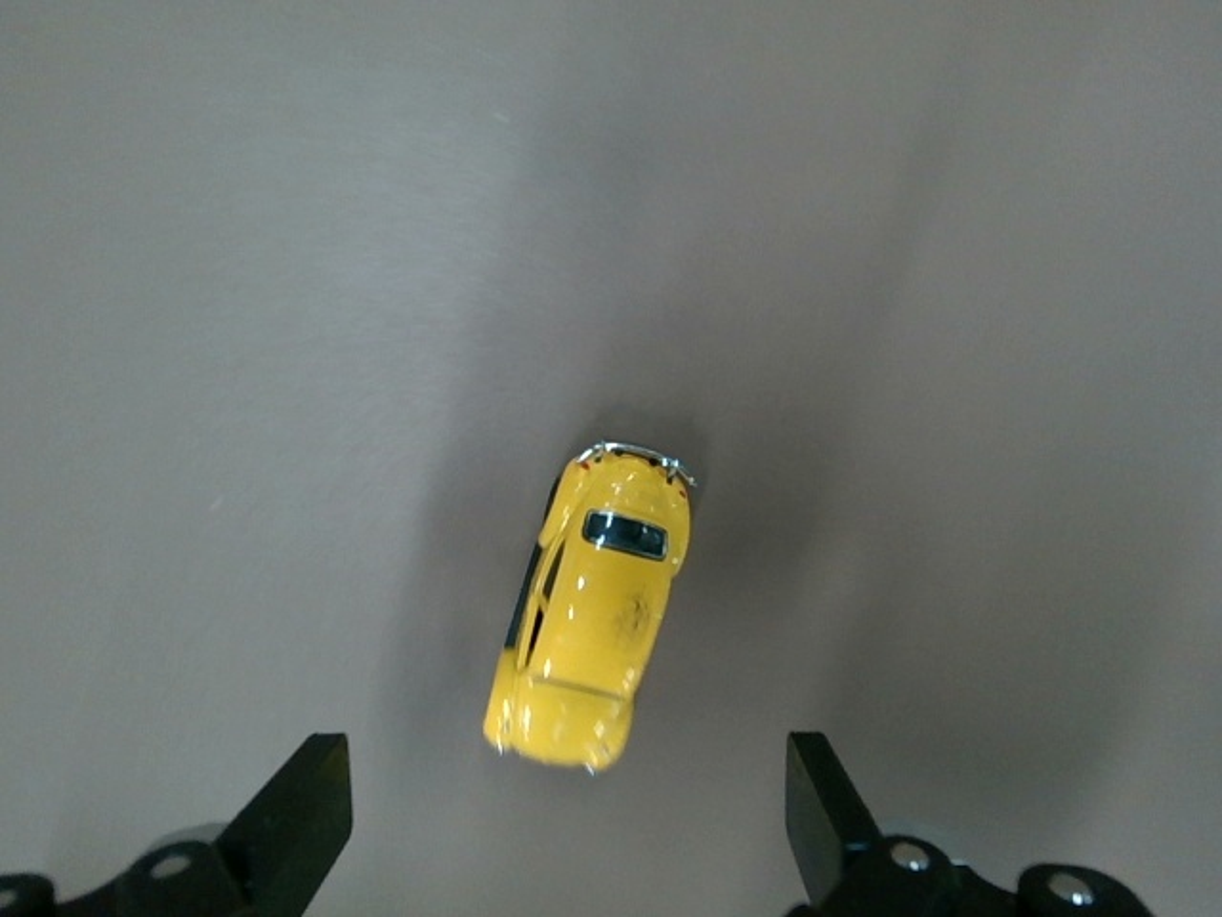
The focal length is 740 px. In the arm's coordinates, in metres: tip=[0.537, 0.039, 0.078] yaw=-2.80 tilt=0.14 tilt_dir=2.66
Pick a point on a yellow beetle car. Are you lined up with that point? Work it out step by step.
Yellow beetle car: at (608, 554)
Going straight down, the gripper lands at: (564, 650)
Gap right in the image ≈ 0.013 m
Gap up in the image ≈ 0.026 m
Image right, in the arm's axes = (cos(yaw), sin(yaw)) = (cos(-2.80), sin(-2.80)) = (-0.942, -0.335)
Image up, in the arm's axes = (-sin(yaw), cos(yaw)) = (0.335, -0.942)
Move = gap right × image right + gap up × image up = 0.013 × (-0.942, -0.335) + 0.026 × (0.335, -0.942) = (-0.004, -0.029) m
Goal = tip + move = (0.537, 0.039) + (-0.004, -0.029) = (0.533, 0.010) m
Distance to move = √((-0.004)² + (-0.029)²) = 0.029 m
Lined up (within 0.02 m)? 0.029 ≥ 0.02, so no
